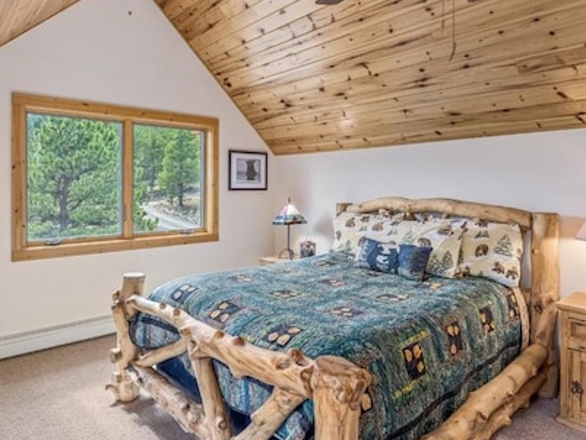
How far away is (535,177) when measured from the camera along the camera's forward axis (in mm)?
3224

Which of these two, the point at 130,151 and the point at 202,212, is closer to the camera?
the point at 130,151

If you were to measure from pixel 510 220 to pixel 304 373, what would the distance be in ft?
7.72

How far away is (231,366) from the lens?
182cm

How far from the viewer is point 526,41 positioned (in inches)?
101

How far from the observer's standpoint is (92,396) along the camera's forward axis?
284 cm

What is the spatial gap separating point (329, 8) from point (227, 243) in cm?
278

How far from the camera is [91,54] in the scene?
3.61m

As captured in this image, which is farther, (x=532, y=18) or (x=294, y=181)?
(x=294, y=181)

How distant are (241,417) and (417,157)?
2.73 metres

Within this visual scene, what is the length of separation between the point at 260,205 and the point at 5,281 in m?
2.73

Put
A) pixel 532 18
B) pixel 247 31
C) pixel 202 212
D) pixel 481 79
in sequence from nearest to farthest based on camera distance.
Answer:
pixel 532 18, pixel 481 79, pixel 247 31, pixel 202 212

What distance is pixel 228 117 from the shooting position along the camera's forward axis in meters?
4.67

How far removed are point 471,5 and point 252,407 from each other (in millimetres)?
2488

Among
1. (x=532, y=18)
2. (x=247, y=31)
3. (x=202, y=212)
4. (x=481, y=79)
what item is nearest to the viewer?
(x=532, y=18)

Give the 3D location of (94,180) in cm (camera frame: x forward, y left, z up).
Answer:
(386, 187, 38)

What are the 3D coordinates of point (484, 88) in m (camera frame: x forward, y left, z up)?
(3.02, -1.35, 0.94)

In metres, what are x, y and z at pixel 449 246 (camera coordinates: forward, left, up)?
(3.12, -1.10, -0.17)

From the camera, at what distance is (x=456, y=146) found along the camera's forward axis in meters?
3.62

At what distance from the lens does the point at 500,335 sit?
106 inches

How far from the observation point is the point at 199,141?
181 inches

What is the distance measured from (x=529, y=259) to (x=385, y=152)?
5.07ft
